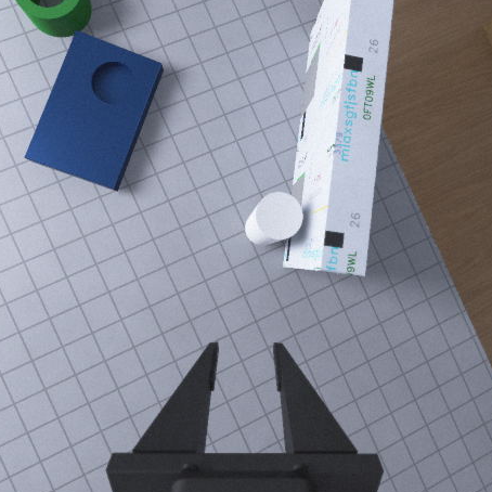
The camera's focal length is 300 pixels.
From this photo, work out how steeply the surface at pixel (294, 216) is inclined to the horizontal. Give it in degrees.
About 0°.
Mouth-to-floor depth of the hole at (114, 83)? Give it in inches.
About 0.2 inches.
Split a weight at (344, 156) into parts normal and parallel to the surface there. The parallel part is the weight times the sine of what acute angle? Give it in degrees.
About 0°.
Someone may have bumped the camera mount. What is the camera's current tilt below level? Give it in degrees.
About 84°.
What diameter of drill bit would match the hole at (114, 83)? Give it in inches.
About 1.4 inches.
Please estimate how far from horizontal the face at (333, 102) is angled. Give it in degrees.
About 89°.
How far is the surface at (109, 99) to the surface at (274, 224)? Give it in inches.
About 6.9 inches.
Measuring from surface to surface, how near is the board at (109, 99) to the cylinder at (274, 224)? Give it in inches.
About 4.2 inches.
